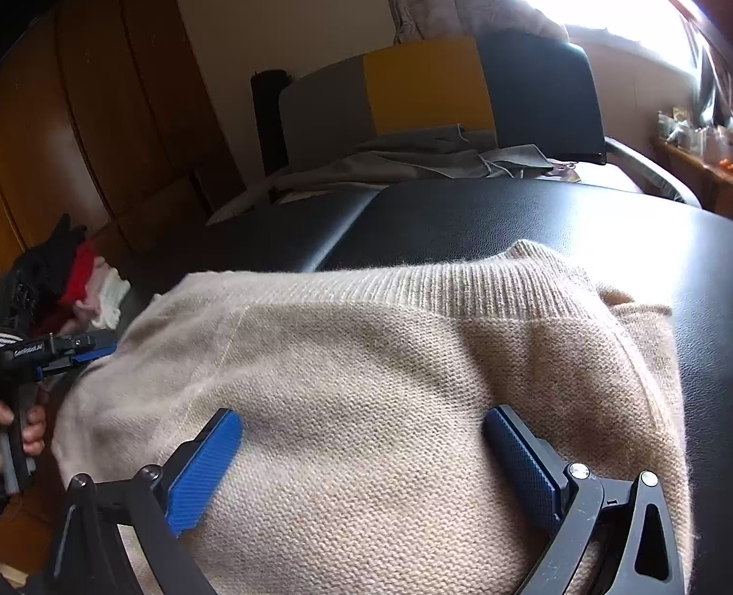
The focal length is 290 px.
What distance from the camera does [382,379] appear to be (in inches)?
4.18

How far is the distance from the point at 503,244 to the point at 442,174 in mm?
460

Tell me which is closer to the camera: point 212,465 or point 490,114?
point 212,465

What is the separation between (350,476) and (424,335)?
62 mm

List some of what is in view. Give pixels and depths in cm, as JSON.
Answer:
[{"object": "grey-and-yellow cushion", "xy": [400, 92], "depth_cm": 75.5}, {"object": "beige sweater", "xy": [377, 369], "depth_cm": 10.9}]

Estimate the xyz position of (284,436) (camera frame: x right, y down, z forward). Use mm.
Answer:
(-30, 51, 96)

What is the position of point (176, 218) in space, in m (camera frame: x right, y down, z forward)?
(-0.791, -0.349, 1.008)

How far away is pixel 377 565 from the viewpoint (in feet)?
0.19

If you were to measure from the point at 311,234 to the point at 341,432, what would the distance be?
0.31 m

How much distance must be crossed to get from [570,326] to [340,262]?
0.743 ft

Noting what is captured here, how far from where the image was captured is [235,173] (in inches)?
50.51

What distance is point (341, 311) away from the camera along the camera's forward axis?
133 millimetres

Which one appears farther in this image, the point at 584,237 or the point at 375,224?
the point at 375,224

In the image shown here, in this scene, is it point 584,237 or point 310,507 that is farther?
point 584,237

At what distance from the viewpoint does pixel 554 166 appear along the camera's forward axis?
55.6 cm

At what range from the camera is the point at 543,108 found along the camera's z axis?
2.002ft

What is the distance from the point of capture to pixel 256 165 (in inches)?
49.94

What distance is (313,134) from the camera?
0.92 meters
